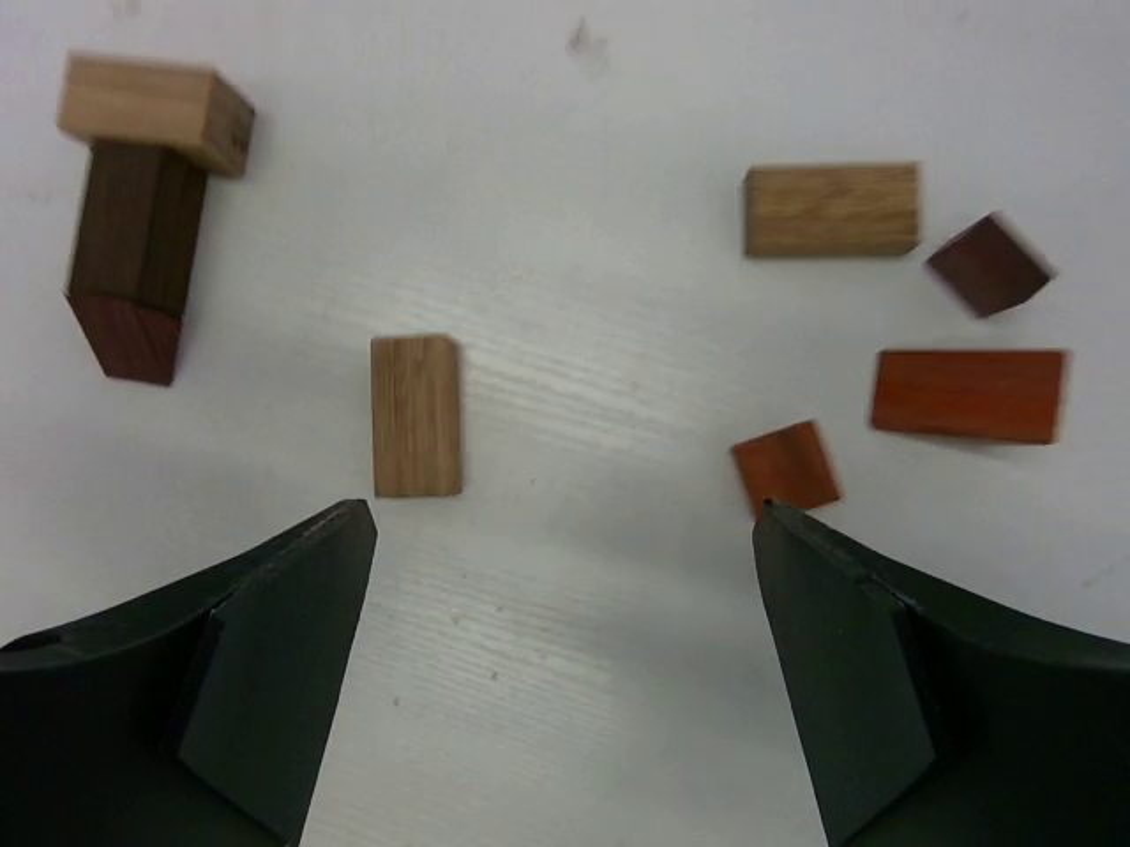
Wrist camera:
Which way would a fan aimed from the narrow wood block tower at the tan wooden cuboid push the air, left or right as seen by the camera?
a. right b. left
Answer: a. right
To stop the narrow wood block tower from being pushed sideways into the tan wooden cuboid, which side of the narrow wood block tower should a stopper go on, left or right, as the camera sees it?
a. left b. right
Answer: b. right
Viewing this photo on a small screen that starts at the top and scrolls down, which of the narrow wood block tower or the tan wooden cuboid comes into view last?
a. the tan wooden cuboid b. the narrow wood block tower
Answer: a. the tan wooden cuboid
